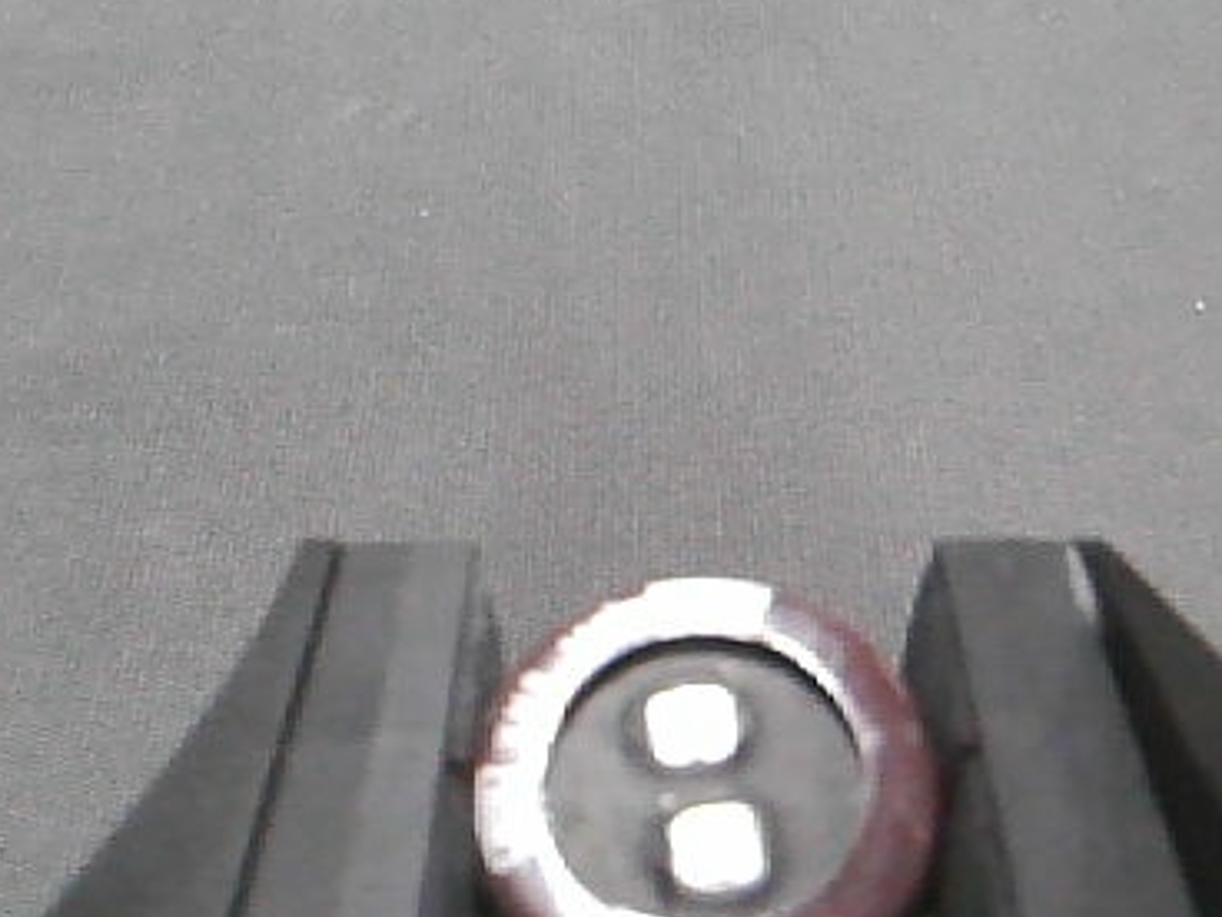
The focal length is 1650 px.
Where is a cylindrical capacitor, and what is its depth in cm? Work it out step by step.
Location: (705, 799)
Edges: (476, 822), (934, 822)
Apparent span = 934 − 476 = 458 px
Real span ≈ 2.5 cm
Depth = focal length × real span ÷ apparent span = 1650 × 2.5 ÷ 458 = 9.0 cm
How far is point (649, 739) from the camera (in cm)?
9.4
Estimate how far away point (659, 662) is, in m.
0.10
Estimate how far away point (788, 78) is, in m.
0.56
